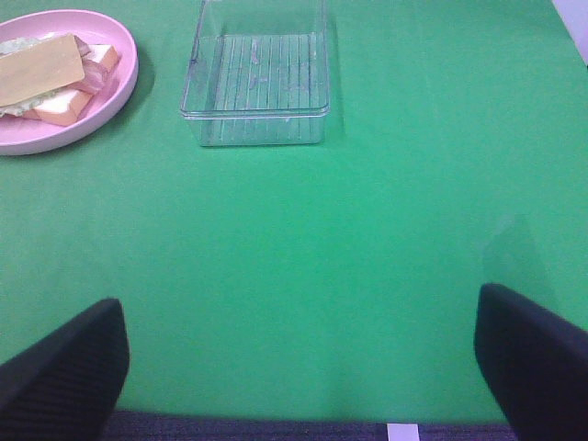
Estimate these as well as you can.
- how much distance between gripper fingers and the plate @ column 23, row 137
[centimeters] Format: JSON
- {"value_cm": 43}
